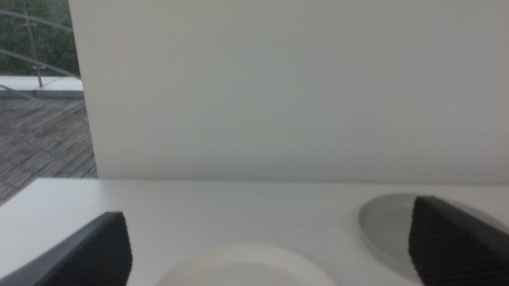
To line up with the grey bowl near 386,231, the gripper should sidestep right.
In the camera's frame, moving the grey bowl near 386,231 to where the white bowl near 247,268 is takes 18.4cm to the left, 2.5cm down and 7.3cm back.
